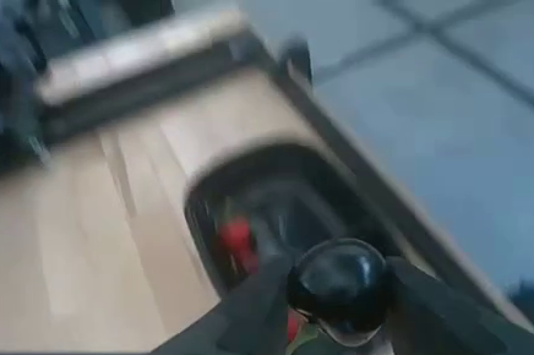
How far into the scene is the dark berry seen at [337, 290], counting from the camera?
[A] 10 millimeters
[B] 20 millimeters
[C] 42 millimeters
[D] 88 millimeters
[D]
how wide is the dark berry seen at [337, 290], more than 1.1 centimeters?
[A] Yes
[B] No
[A]
